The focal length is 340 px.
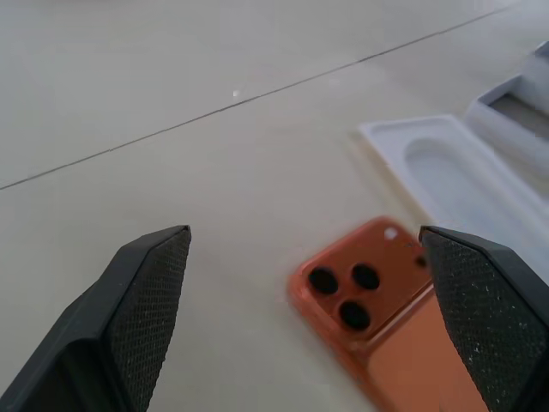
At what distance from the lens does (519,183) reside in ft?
0.771

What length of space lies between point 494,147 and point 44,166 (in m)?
0.305

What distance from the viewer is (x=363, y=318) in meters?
0.141

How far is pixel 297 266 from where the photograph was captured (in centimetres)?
16.4

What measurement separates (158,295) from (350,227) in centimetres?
12.8

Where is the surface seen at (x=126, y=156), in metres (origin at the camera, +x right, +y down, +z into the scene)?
(-0.084, -0.029, 0.193)

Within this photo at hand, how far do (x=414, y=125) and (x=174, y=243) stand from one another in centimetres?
22.5

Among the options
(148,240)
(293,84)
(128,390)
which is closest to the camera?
(128,390)

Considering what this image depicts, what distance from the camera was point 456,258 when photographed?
0.084 metres

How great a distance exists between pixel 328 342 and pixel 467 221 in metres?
0.124

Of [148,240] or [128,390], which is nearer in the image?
[128,390]

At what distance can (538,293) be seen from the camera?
0.063 metres

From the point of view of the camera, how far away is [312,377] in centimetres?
13.3

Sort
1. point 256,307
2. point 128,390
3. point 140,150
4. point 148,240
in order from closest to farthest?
point 128,390 < point 148,240 < point 256,307 < point 140,150

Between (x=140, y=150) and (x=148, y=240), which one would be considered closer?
(x=148, y=240)

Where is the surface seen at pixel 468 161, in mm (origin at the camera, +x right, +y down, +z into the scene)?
(139, -33, 240)

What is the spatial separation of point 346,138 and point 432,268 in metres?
0.154

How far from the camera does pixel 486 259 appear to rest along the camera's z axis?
7.2cm

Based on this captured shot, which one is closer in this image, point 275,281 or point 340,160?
point 275,281

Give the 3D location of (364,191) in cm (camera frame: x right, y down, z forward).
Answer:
(5.5, -1.0, 20.4)

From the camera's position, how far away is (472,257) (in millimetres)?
77

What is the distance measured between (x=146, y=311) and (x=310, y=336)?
0.091 m

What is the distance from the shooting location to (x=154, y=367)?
0.072 meters
